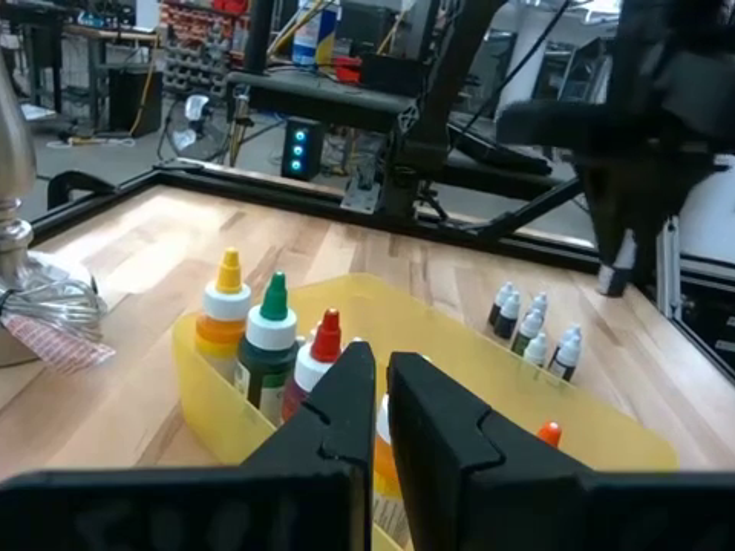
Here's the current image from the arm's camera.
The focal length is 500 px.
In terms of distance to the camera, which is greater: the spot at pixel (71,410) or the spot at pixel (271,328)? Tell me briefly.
Probably the spot at pixel (71,410).
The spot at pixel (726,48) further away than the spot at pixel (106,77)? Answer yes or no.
no
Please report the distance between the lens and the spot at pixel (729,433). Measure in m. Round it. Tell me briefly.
Roughly 0.47 m from the viewpoint.
